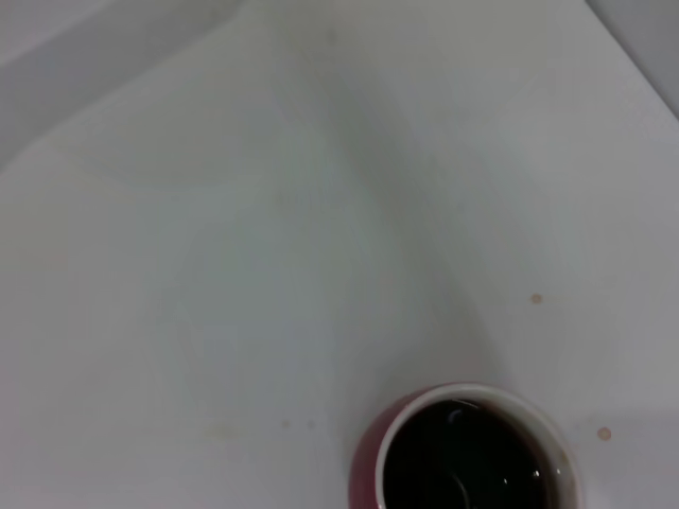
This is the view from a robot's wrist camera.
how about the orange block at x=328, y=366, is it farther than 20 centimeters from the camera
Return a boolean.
I don't see an orange block.

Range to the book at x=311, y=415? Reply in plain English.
I don't see a book.

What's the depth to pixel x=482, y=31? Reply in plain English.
43.4 centimeters.

